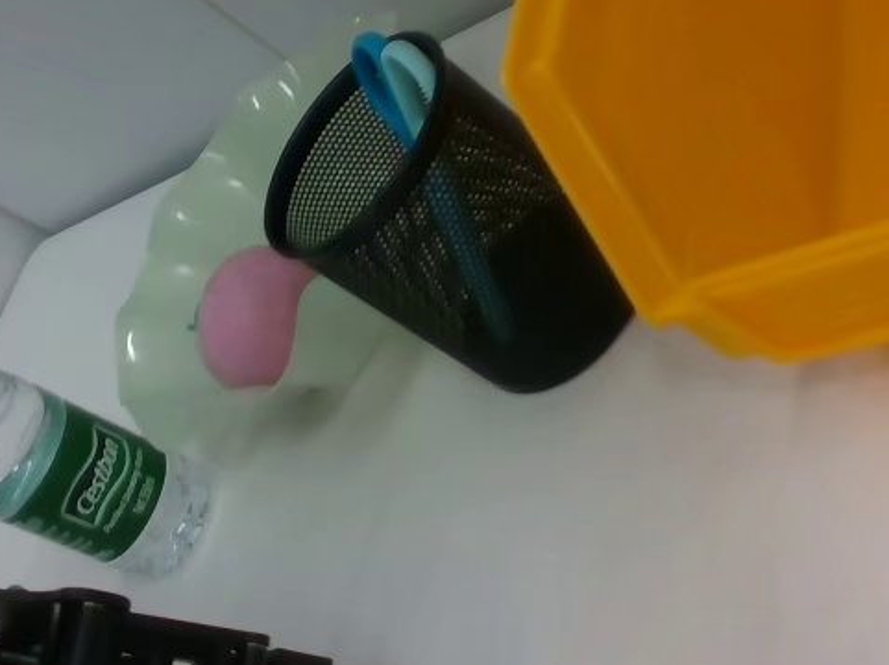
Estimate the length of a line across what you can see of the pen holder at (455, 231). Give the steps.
Actual size ≈ 12.8 cm
Edges: (306, 115), (631, 314)
Size in pixels = √((631 − 306)² + (314 − 115)²) = 381 px
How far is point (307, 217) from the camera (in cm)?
38.2
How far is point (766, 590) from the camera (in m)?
0.284
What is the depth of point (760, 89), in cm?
31.9
